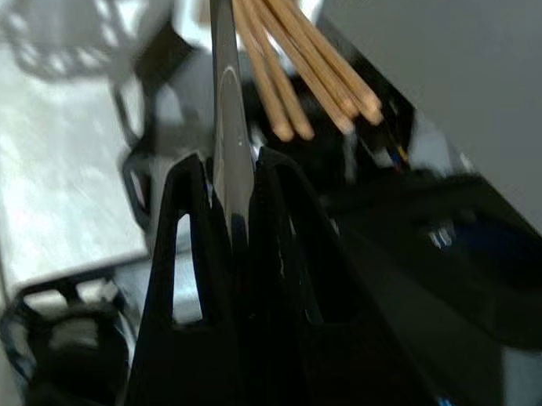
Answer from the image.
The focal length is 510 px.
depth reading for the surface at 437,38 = 30 centimeters
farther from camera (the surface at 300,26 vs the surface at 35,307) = the surface at 35,307
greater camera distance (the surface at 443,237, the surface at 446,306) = the surface at 443,237
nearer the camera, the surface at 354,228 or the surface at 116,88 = the surface at 354,228
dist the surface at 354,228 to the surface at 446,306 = 14 centimeters
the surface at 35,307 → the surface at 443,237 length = 37 centimeters
